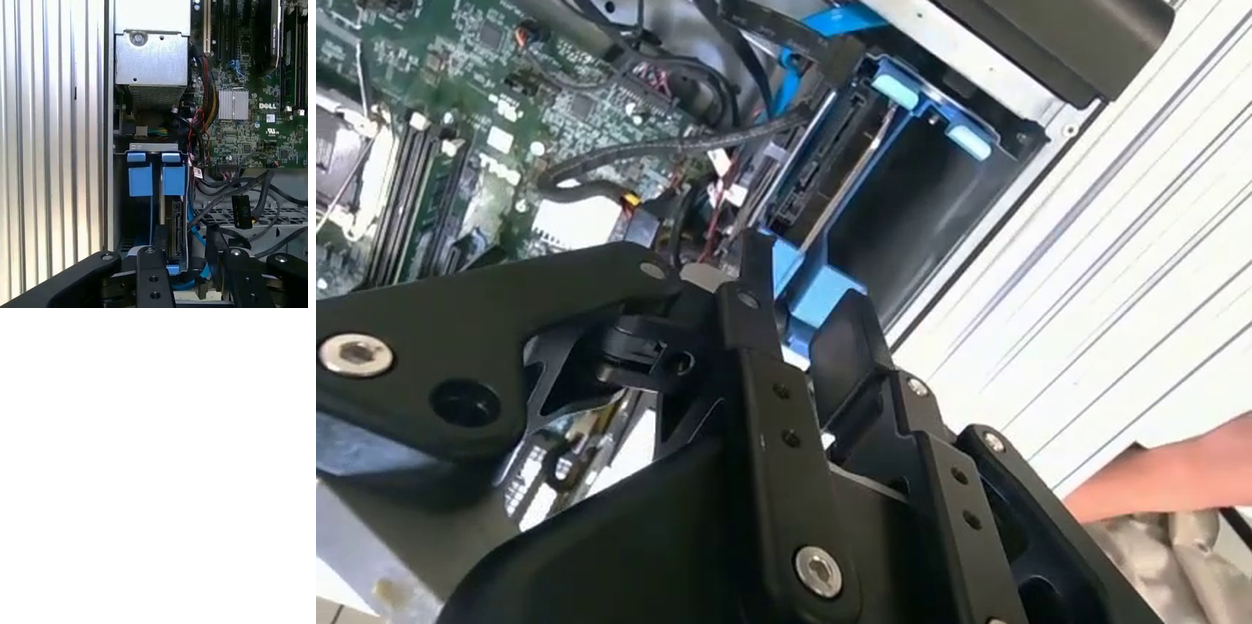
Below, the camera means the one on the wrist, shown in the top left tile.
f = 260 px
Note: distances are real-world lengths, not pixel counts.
Prompt: distance between the spot at pixel column 196, row 29 and the spot at pixel column 174, row 23? No need to be exact.
Response: Around 16 centimetres.

Prompt: How far from the camera would you say the disk at column 177, row 234 is? No need to be exact.
Response: Depth: 24 centimetres.

Prompt: What is the distance between the disk at column 177, row 234 and the spot at pixel column 119, row 221, measured point to point? No need to be exact.
Response: Close to 9 centimetres.

